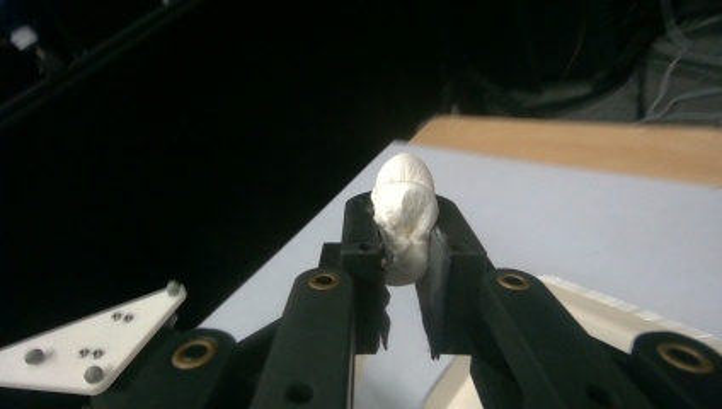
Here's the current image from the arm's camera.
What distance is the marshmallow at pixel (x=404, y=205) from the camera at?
91 mm
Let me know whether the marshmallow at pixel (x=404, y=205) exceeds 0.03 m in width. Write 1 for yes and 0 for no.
0
